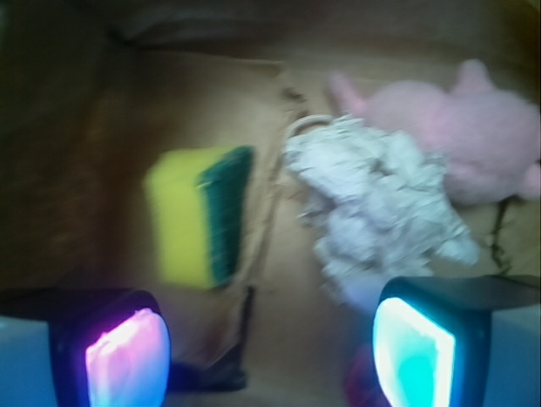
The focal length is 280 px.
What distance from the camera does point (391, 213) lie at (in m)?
0.074

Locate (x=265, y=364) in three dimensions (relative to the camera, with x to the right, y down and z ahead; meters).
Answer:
(0.004, 0.075, 0.133)

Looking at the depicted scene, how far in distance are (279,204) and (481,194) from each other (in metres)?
0.078

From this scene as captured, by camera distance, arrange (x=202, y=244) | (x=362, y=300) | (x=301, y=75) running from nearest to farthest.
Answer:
1. (x=362, y=300)
2. (x=202, y=244)
3. (x=301, y=75)

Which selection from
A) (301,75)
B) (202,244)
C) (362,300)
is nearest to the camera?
(362,300)

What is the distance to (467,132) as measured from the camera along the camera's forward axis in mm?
90

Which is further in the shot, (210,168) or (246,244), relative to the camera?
(246,244)

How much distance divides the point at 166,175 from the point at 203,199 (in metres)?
0.016

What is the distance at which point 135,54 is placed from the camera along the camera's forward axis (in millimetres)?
137

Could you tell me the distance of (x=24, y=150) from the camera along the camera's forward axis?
4.15 inches

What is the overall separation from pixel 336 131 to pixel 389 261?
0.041 meters

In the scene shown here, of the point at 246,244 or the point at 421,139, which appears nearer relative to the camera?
the point at 421,139

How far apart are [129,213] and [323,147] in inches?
4.25

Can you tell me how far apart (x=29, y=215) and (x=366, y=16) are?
0.169 metres

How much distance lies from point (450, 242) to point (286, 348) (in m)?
0.087

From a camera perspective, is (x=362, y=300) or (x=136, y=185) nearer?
(x=362, y=300)

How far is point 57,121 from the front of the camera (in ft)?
0.368

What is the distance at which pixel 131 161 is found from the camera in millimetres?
142

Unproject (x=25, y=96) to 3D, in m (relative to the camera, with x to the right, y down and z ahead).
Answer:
(-0.087, -0.042, 0.096)

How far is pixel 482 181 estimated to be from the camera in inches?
3.65

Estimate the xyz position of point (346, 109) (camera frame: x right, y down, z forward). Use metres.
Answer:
(0.035, -0.039, 0.109)

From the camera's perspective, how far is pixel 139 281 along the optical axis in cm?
14.2

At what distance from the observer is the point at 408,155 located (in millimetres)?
73
